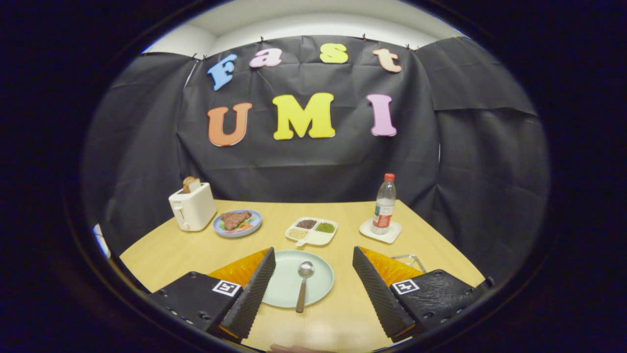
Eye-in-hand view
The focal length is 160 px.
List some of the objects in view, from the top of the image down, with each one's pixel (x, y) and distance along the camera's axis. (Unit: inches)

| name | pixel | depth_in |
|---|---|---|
| colorful foam letter | [317, 112] | 33.4 |
| colorful foam letter | [383, 126] | 33.8 |
| colorful foam letter | [216, 136] | 32.0 |
| plastic bottle | [386, 195] | 17.5 |
| white toaster | [193, 211] | 16.3 |
| cooked steak | [231, 220] | 19.4 |
| blue plate | [254, 222] | 21.1 |
| white divided dish | [394, 229] | 19.0 |
| white divided dish | [312, 237] | 18.4 |
| metal spoon | [306, 269] | 12.6 |
| light green plate | [282, 289] | 9.8 |

